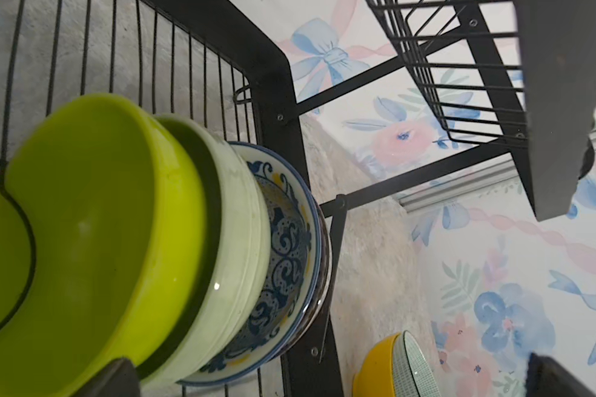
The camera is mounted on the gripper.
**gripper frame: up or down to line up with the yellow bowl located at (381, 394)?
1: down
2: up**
1

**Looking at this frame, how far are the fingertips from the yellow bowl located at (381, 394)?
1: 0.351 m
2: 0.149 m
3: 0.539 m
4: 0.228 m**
1

